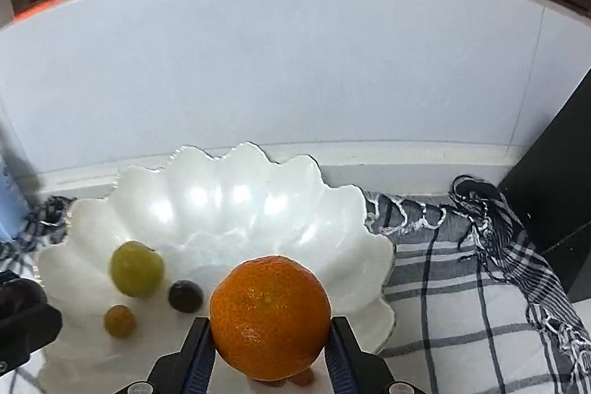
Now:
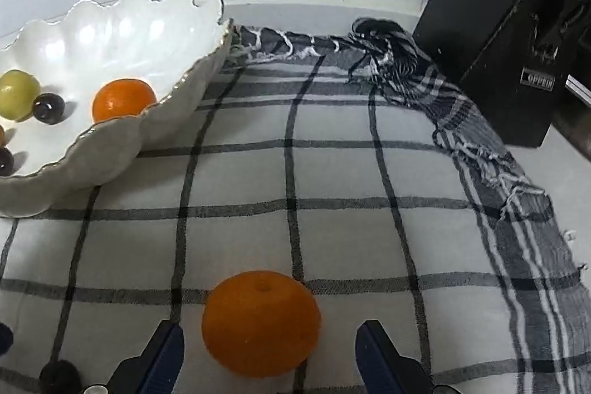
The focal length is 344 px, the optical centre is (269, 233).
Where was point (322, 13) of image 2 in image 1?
[426, 171]
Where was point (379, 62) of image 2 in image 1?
[480, 230]
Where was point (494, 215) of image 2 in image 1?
[566, 380]
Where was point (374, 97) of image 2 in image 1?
[480, 275]
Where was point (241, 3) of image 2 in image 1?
[354, 163]
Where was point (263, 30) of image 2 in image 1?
[380, 198]
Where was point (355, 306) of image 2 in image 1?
out of view
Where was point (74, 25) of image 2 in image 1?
[180, 179]
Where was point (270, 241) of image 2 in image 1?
out of view
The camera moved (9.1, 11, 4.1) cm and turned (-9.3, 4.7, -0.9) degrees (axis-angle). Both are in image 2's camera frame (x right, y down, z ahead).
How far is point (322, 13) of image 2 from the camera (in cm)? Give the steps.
In image 1: (426, 171)
Lens distortion: too large to triangulate
Estimated depth: about 30.7 cm
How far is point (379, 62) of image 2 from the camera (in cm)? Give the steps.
In image 1: (480, 230)
Lens distortion: too large to triangulate
Estimated depth: about 28.5 cm
